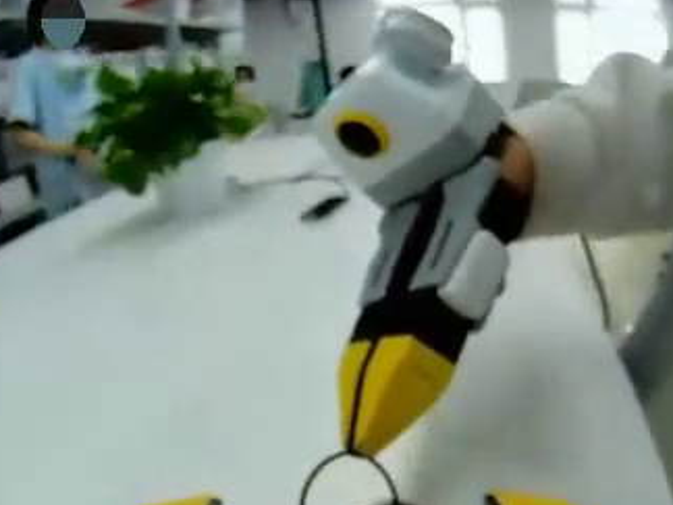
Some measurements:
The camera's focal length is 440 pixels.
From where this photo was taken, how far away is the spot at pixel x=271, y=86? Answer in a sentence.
The depth is 196.1 inches.
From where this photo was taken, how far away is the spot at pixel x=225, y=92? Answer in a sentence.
The depth is 29.2 inches.
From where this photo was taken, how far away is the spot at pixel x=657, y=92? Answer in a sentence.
The depth is 7.4 inches.
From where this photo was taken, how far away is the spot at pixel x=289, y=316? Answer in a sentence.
The depth is 15.4 inches.
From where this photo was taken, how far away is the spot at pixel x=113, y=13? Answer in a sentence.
The depth is 99.6 inches.
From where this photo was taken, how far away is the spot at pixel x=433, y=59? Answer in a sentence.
The depth is 7.2 inches.
